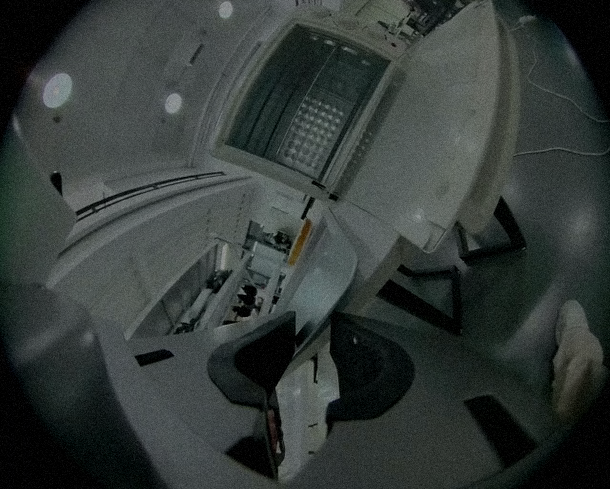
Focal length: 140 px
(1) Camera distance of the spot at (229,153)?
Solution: 21.4 centimeters.
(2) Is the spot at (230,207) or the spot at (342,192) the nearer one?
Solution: The spot at (342,192).
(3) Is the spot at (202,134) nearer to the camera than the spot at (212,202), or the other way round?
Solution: The spot at (212,202).
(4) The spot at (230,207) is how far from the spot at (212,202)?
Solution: 120.7 centimeters.
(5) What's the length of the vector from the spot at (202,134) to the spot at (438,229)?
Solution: 556.3 centimeters.
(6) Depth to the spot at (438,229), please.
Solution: 5.2 centimeters.
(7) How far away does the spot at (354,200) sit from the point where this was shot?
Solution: 17.9 centimeters.
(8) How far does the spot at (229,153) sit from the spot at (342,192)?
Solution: 21.8 centimeters.
